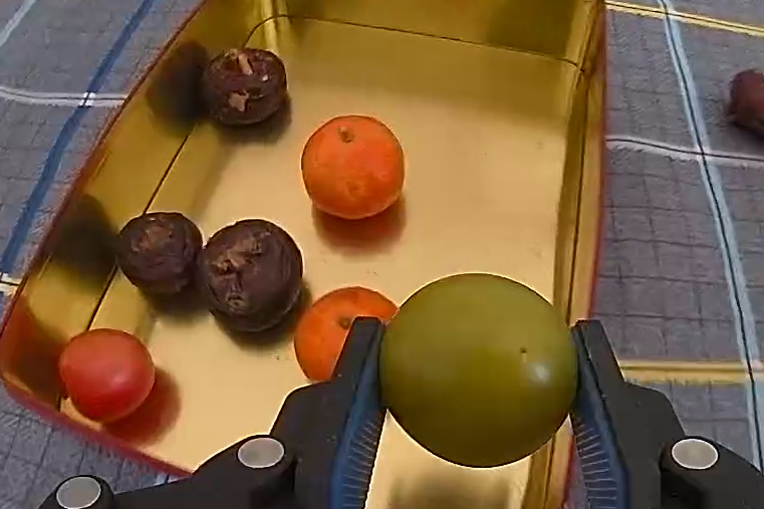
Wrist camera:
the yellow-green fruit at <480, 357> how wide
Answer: 0.034m
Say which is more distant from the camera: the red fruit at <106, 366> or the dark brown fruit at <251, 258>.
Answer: The dark brown fruit
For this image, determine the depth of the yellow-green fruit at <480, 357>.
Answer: 0.097m
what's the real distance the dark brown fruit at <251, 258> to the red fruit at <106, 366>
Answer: 0.063m
